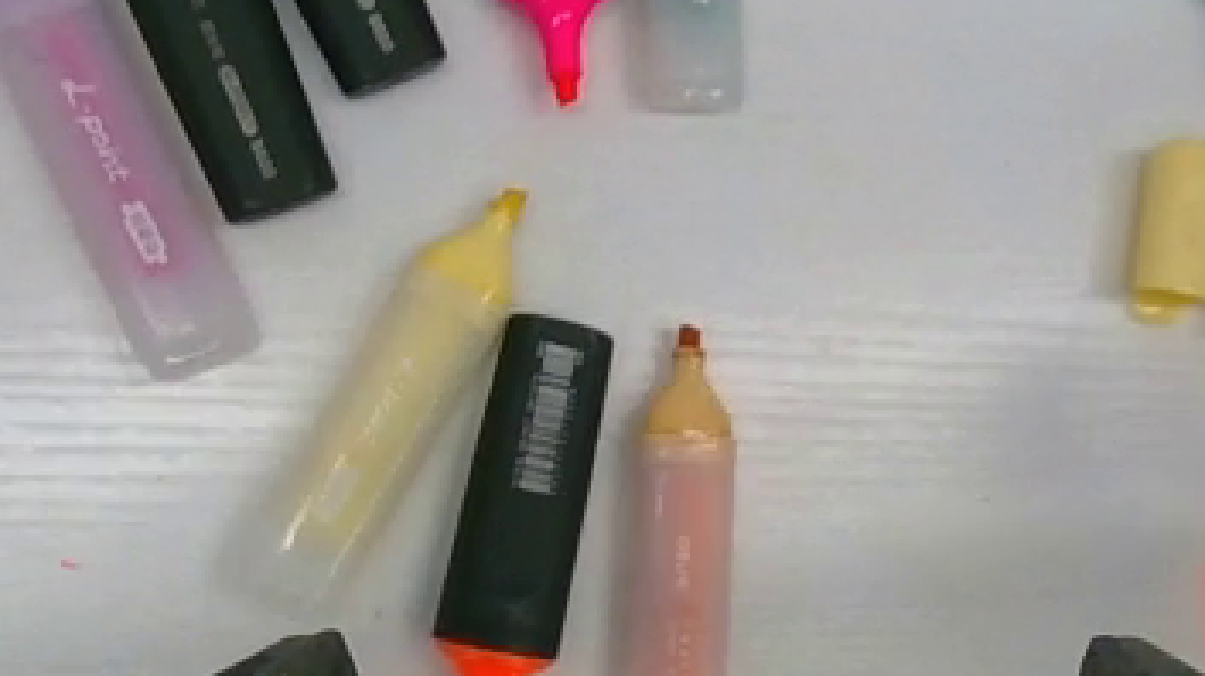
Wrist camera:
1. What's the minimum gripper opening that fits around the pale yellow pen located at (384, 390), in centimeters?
2.4cm
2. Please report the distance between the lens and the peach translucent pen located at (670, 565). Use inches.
11.7in
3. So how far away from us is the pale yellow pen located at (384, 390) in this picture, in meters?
0.278m
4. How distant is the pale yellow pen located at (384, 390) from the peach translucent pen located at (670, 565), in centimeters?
7.2cm
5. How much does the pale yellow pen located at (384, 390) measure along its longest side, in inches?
4.0in
